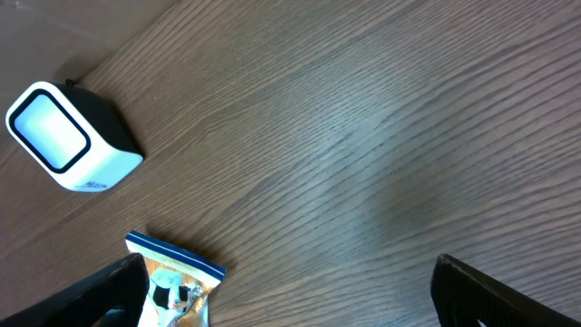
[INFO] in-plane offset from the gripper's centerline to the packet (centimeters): left: 12, down: 18
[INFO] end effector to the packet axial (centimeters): 18
